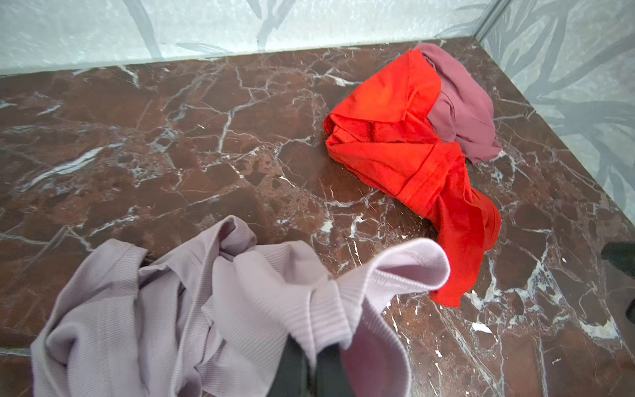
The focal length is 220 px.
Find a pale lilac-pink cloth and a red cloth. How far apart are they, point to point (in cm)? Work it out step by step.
Pale lilac-pink cloth: pixel (461, 113), depth ≈ 38.1 cm
Red cloth: pixel (378, 113), depth ≈ 33.4 cm
Gap in the image plane ≈ 15.7 cm
Depth gap = 38.1 - 33.4 = 4.7 cm
Distance = √(gap in the image plane² + depth gap²) = √(15.7² + 4.7²) = 16.4 cm
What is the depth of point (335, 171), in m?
0.37
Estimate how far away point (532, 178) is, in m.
0.42
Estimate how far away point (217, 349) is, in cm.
22.4
